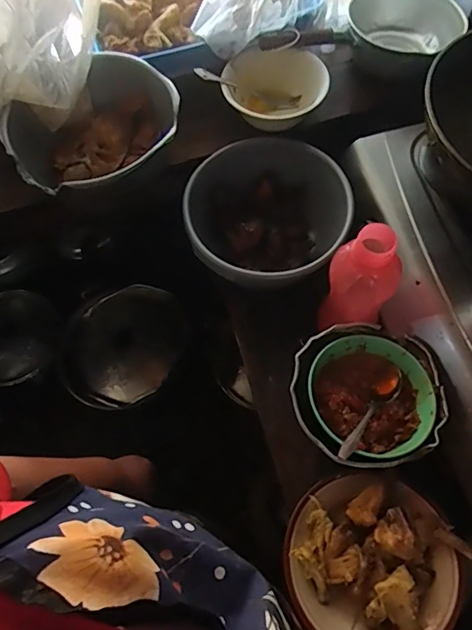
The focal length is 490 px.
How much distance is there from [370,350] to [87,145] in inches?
19.53

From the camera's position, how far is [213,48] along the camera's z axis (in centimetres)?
72.8

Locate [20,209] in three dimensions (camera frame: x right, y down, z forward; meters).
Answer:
(-0.310, -0.152, 0.697)

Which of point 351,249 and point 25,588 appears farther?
point 351,249

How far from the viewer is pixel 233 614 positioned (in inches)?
12.37

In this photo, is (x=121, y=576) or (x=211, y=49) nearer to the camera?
(x=121, y=576)

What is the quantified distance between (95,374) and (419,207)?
3.092 ft

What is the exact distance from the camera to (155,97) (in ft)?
2.272

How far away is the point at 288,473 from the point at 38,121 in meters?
0.601

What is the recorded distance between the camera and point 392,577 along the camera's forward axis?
0.533 meters

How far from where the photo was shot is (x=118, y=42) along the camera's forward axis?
77.5 centimetres

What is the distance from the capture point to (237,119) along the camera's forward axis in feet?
2.371

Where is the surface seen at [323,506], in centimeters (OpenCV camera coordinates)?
(10.8, 23.6, 60.1)

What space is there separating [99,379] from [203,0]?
0.910 metres

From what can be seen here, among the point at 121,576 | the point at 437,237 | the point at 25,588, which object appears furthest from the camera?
the point at 437,237

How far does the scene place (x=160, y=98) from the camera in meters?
0.686

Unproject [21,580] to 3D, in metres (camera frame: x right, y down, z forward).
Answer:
(-0.097, 0.120, 0.220)

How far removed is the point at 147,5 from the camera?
773 mm

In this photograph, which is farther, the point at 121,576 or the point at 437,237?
the point at 437,237

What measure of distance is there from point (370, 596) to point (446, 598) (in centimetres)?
9.0

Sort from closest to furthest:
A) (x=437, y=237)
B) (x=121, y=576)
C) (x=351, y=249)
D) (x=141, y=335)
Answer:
(x=121, y=576) → (x=351, y=249) → (x=437, y=237) → (x=141, y=335)

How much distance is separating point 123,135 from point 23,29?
0.183 metres

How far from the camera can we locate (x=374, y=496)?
0.582 meters
